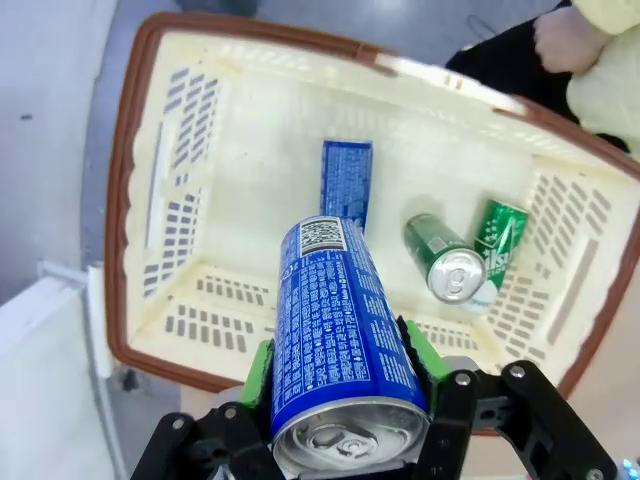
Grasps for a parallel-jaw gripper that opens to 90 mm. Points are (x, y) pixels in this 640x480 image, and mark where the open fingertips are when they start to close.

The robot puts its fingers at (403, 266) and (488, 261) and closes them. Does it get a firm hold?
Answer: Yes

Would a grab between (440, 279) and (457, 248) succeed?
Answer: No

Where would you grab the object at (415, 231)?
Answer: [[416, 288], [478, 238]]

